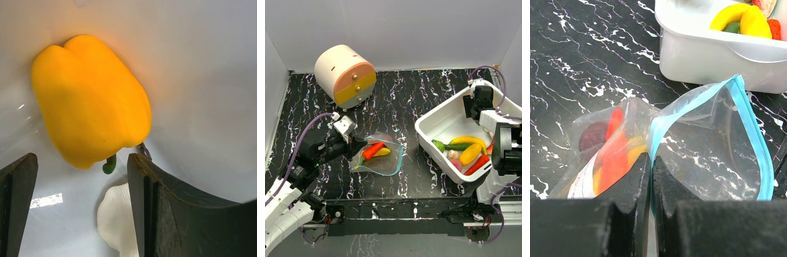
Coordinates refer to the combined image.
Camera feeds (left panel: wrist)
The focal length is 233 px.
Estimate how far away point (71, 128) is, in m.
0.15
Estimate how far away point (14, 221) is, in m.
0.10
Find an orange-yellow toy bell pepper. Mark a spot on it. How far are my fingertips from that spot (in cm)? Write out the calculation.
Where the fingertips would meet: pixel (81, 157), depth ≈ 14.9 cm
Orange-yellow toy bell pepper: pixel (92, 101), depth ≈ 14.4 cm
Forward = object depth - fingertip depth = 14.4 - 14.9 = -0.5 cm
Right of the fingertips ≈ 0.7 cm
Down from the fingertips ≈ -3.5 cm
Distance = sqrt(forward^2 + right^2 + down^2) = sqrt((-0.5)^2 + 0.7^2 + (-3.5)^2) = 3.6 cm
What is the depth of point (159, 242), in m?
0.09
